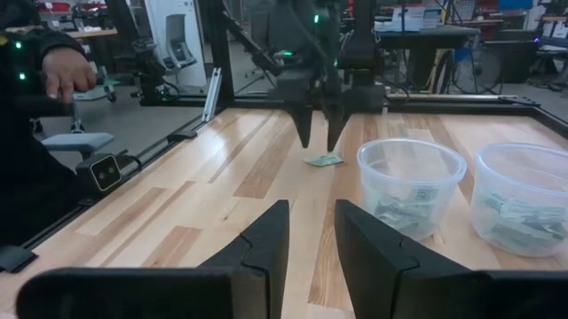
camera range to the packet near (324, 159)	48.7 centimeters
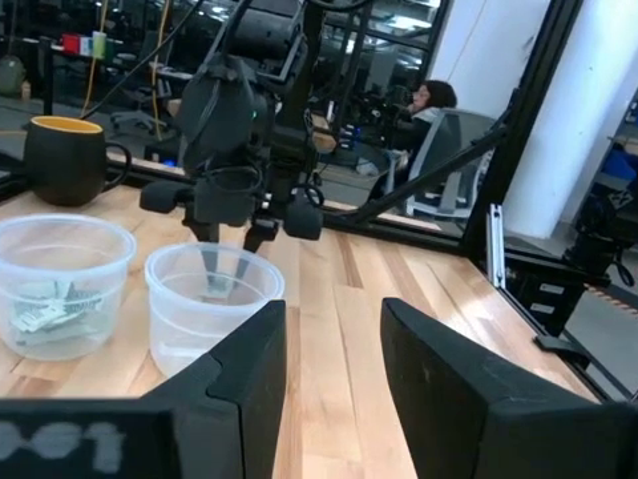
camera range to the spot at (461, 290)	63.6 centimeters
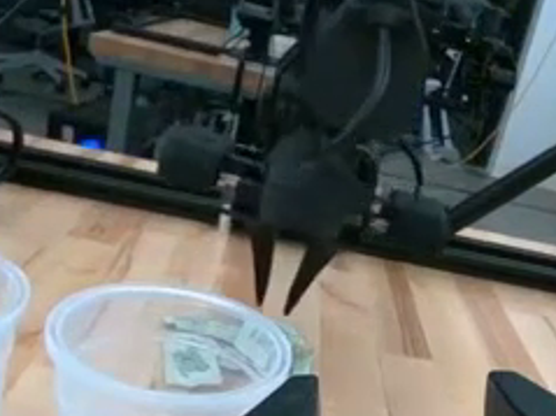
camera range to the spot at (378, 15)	36.4 centimeters
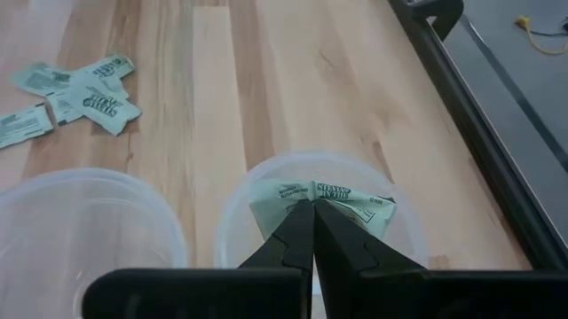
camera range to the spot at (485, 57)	181.8 centimeters
